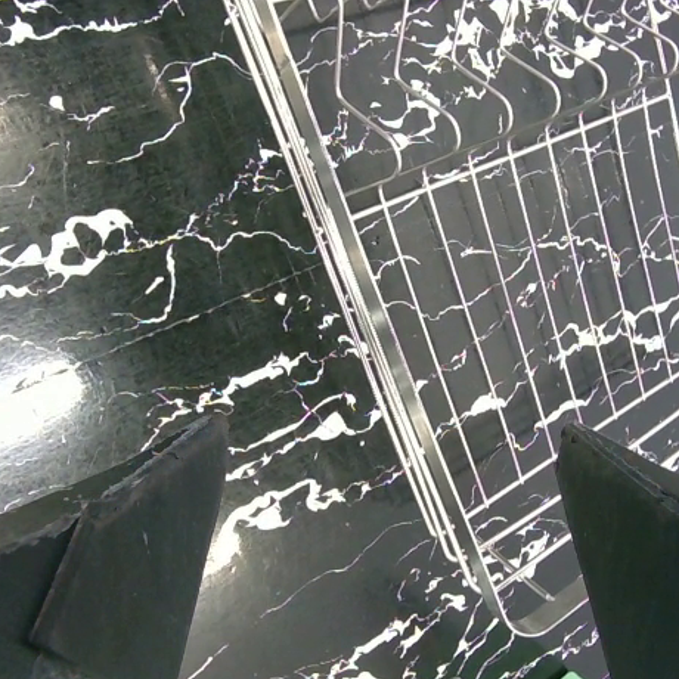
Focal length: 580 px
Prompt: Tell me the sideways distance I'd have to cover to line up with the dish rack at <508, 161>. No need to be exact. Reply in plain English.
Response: Around 8 centimetres right.

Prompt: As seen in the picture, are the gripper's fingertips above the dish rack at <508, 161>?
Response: No.

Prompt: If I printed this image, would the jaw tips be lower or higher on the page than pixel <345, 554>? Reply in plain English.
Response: The jaw tips are higher in the image.

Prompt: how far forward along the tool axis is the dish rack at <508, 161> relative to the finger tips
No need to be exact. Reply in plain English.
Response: About 26 centimetres along the axis.

